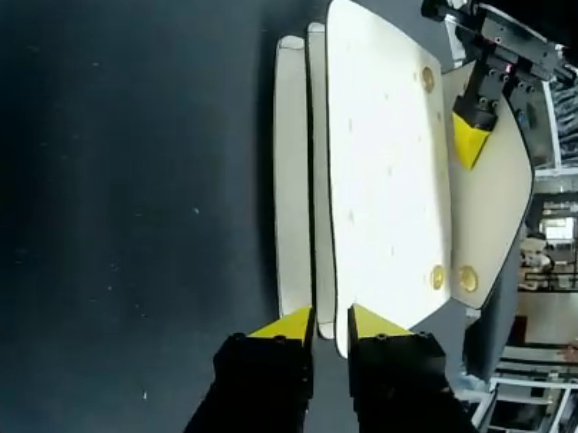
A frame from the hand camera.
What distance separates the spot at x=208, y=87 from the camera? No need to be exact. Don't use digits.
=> One hundred fifty-one millimetres
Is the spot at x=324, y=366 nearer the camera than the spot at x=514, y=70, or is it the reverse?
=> The spot at x=514, y=70
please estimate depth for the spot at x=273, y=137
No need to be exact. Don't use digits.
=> One hundred seventy-seven millimetres
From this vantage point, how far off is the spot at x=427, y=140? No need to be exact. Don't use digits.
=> One hundred ninety millimetres
